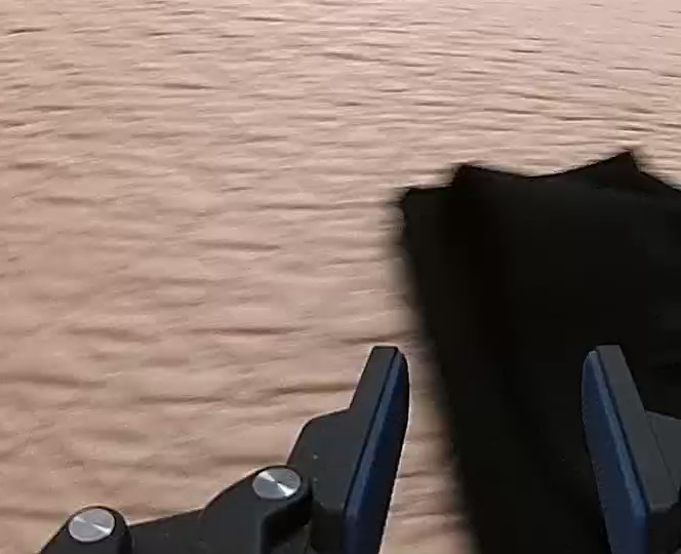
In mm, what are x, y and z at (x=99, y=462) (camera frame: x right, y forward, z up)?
(-70, 166, -53)

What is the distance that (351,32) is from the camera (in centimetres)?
36.8

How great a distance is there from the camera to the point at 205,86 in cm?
30.1

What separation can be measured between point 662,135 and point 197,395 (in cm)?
31.1

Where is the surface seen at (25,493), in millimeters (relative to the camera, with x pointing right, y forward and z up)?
(-91, 154, -62)

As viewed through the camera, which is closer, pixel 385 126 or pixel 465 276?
pixel 465 276

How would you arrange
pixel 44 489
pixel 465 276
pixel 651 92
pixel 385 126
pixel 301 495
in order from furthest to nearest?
pixel 651 92 > pixel 385 126 > pixel 465 276 > pixel 44 489 > pixel 301 495

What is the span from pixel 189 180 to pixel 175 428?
0.367ft

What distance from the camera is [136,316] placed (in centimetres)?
20.3

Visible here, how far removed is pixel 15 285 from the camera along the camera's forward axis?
0.202 meters

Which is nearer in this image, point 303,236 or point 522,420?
point 522,420

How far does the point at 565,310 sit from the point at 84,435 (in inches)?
6.19

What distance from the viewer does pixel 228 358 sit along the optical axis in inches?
7.79

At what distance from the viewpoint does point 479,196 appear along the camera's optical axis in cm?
21.9

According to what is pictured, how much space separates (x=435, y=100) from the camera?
12.80 inches

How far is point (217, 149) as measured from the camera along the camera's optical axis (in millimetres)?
269

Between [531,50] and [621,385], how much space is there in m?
0.351

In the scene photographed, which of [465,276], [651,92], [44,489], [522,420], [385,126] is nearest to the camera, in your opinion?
[44,489]

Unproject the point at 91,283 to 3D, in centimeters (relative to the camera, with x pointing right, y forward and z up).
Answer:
(-8.7, 20.9, -0.4)

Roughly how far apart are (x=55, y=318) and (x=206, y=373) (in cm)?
5.6

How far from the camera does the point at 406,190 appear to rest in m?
0.258

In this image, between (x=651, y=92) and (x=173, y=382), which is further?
(x=651, y=92)

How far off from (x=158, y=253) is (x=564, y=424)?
14.9 cm
